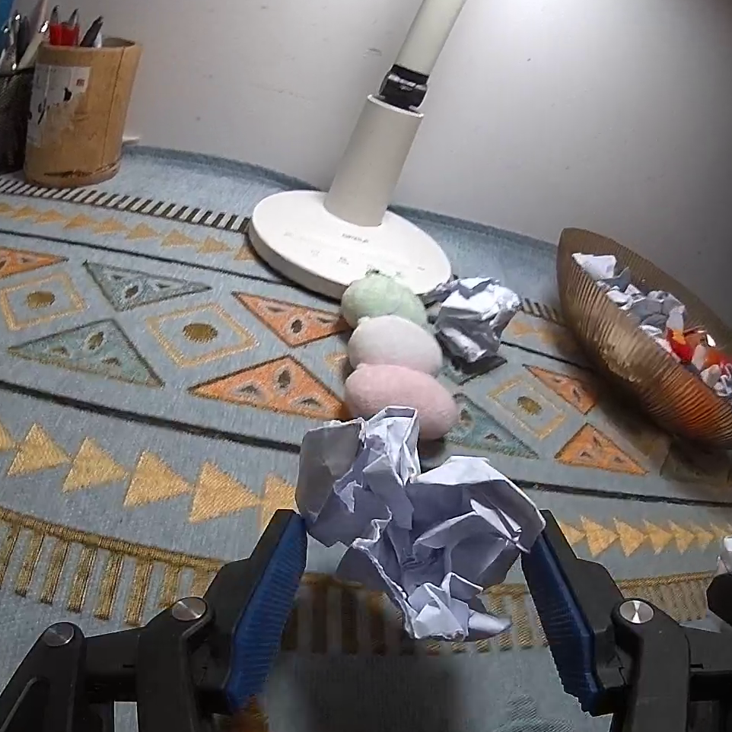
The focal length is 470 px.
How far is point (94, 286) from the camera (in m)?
0.215
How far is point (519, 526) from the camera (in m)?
0.107
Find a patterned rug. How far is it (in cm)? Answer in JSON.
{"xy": [33, 363], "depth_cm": 16.5}
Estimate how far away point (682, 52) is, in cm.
30.9
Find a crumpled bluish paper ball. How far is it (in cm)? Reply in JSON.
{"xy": [415, 522], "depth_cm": 11.0}
